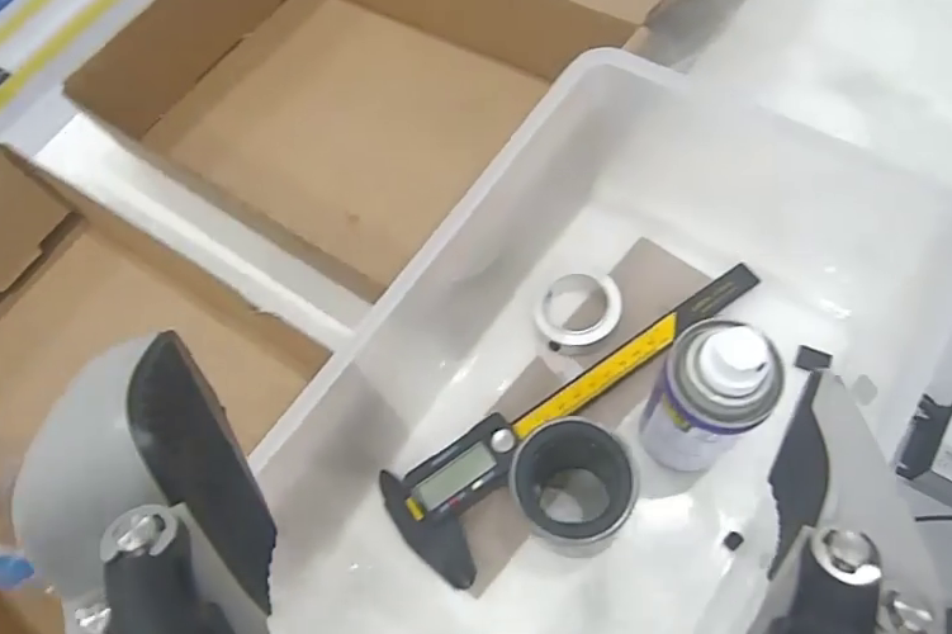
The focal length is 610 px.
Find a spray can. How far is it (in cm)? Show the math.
Position in the image: (716, 386)
Endpoints: (659, 372), (760, 423)
Size in the image = √((760 − 659)² + (423 − 372)²) = 113 px
True size ≈ 4.0 cm
Depth = focal length × true size / size in the image = 610 × 4.0 / 113 = 21.6 cm
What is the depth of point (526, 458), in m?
0.244
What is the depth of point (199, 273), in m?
0.326
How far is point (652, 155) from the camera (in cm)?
33.0
